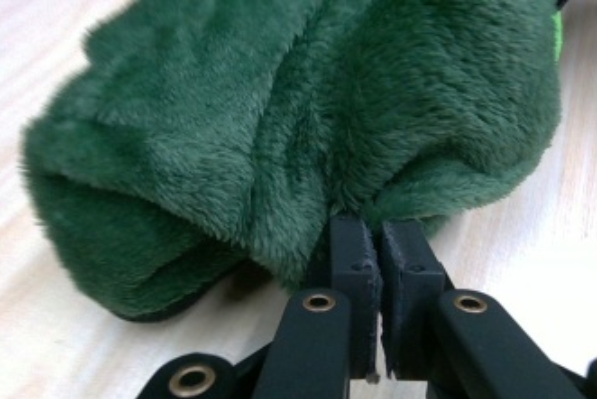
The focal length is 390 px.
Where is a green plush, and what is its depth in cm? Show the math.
Pixel: (296, 118)
Opposite edges: (24, 160), (538, 160)
Size in the image = 538 − 24 = 514 px
Physical size ≈ 12.0 cm
Distance from the camera = focal length × physical size / size in the image = 390 × 12.0 / 514 = 9.1 cm
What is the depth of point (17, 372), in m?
0.113
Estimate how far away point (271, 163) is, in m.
0.095
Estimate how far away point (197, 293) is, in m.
0.124
